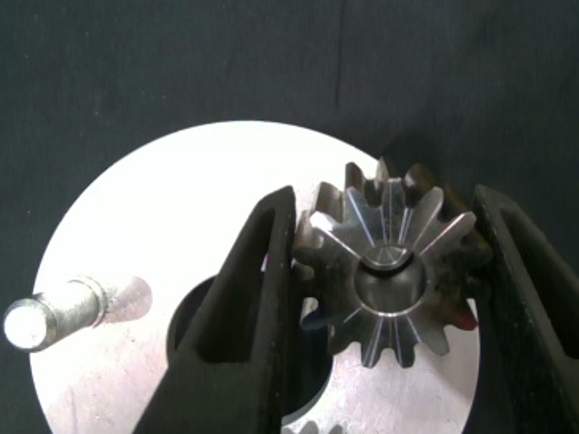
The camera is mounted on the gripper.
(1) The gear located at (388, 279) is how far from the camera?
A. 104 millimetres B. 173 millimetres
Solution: A
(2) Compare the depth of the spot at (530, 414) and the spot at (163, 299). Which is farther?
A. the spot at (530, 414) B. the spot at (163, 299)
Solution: B
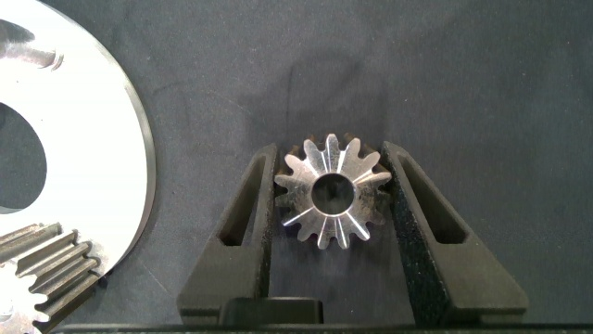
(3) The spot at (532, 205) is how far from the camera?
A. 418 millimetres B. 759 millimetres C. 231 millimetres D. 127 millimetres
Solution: D
